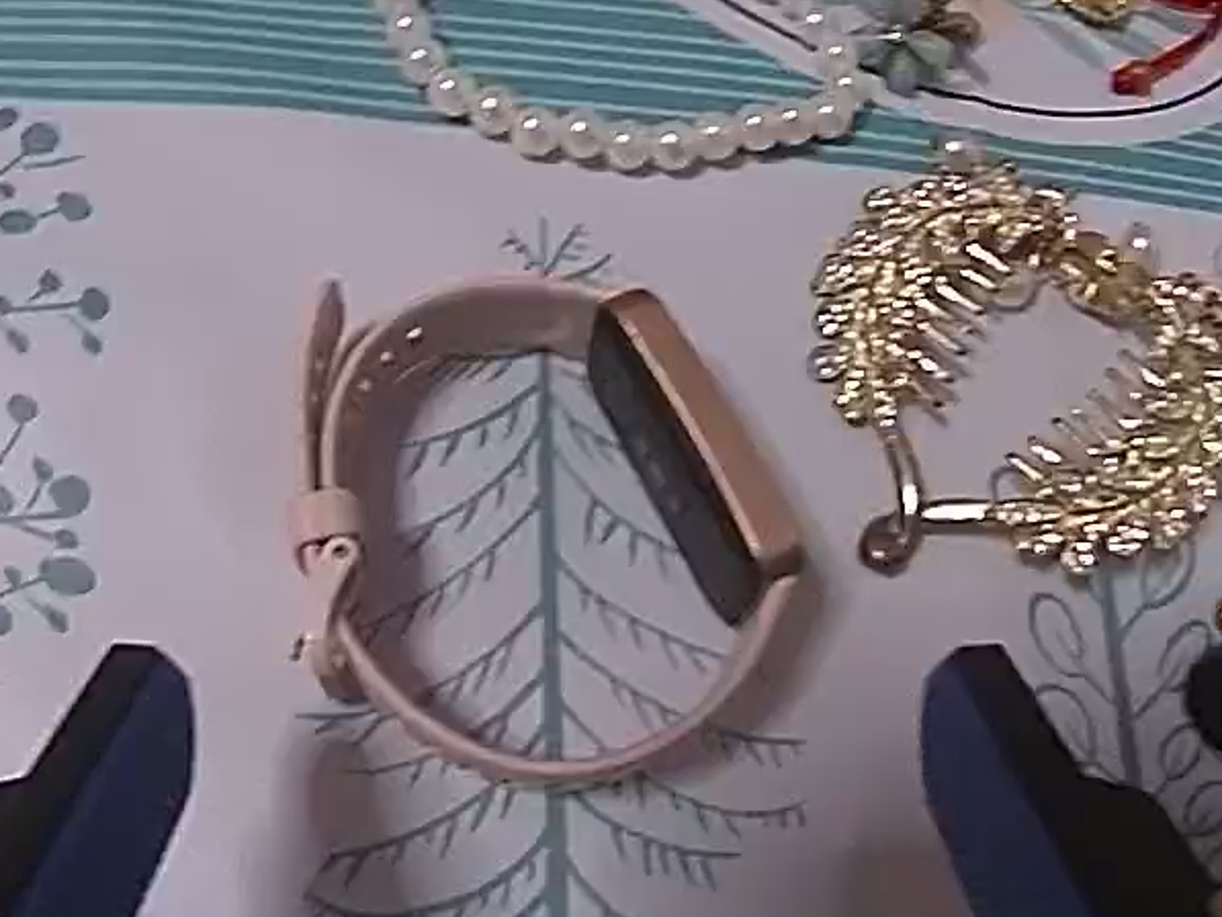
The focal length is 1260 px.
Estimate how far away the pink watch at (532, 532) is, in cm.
14.6
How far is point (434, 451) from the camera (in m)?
0.169
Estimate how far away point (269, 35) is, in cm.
20.1
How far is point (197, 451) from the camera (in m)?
0.164
